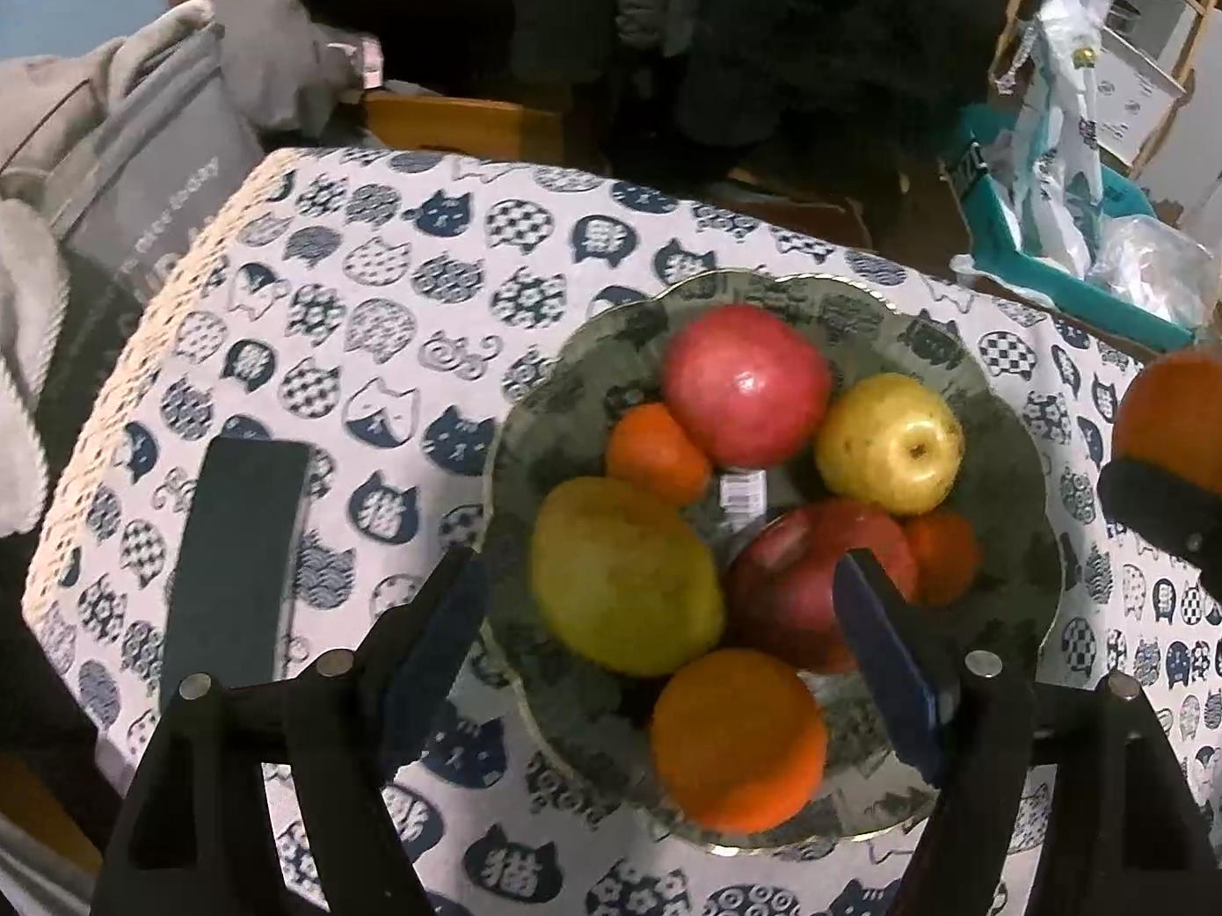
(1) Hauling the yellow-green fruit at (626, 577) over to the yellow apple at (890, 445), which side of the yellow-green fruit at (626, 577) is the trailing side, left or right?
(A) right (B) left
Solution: B
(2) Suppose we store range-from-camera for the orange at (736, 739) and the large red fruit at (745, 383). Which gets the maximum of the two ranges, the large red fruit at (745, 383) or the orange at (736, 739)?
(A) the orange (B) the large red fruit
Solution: B
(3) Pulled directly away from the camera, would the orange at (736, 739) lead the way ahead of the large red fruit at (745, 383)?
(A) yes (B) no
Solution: B
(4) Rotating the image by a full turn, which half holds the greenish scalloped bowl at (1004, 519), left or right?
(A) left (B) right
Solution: B
